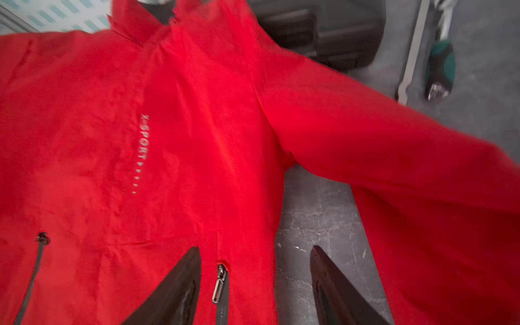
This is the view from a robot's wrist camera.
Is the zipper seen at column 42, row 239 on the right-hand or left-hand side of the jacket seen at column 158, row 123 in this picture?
left
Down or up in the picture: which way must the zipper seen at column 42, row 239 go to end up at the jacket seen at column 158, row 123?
up
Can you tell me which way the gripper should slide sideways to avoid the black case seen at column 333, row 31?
left
